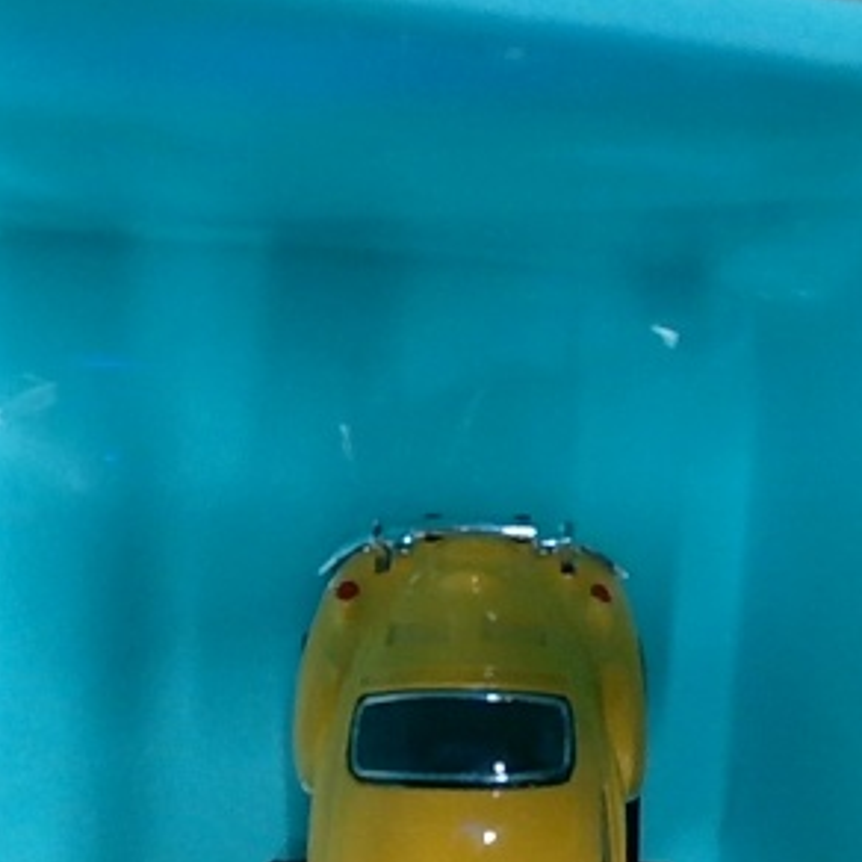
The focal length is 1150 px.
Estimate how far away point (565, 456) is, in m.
0.18
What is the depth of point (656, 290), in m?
0.18
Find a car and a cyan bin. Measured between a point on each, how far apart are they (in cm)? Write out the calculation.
Car: pixel (467, 689), depth ≈ 13.5 cm
Cyan bin: pixel (81, 240), depth ≈ 15.2 cm
Difference across the image ≈ 7.8 cm
Depth difference = 15.2 - 13.5 = 1.7 cm
Total distance = √(difference across the image² + depth difference²) = √(7.8² + 1.7²) = 8.0 cm
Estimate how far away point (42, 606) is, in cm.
15.8
